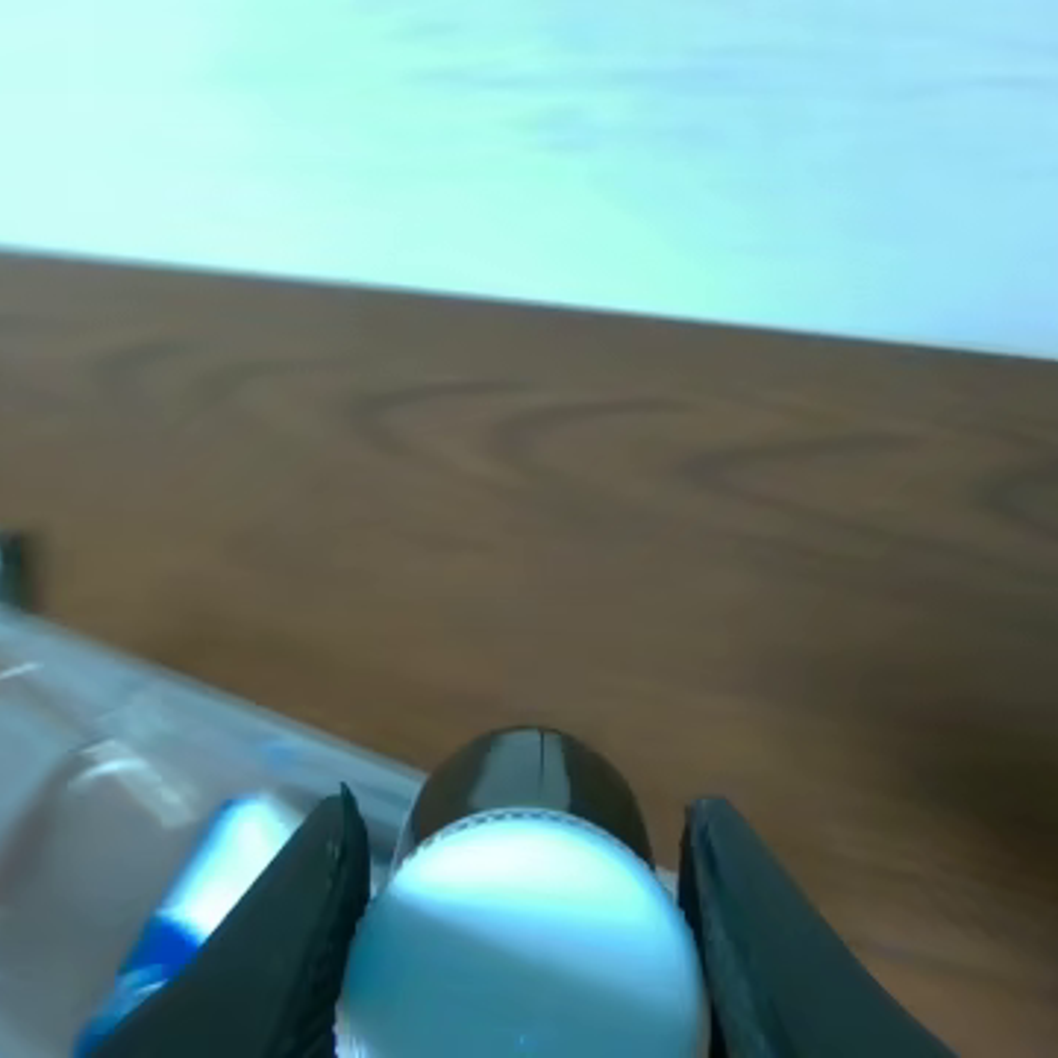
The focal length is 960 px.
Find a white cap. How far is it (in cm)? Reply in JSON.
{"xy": [521, 959], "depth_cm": 7.8}
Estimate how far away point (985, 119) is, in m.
0.380
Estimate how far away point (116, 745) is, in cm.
43.2
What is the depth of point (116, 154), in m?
0.616
